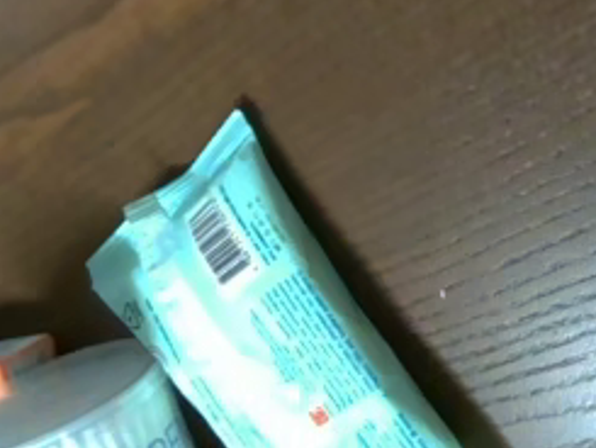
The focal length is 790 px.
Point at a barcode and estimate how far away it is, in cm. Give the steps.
Position in the image: (227, 256)
Endpoints: (197, 209), (236, 274)
Span in the image = √((236 − 197)² + (274 − 209)²) = 76 px
Real span ≈ 2.3 cm
Distance from the camera = focal length × real span ÷ span in the image = 790 × 2.3 ÷ 76 = 23.9 cm
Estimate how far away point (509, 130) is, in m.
0.20
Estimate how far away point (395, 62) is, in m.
0.21
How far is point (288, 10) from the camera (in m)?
0.22
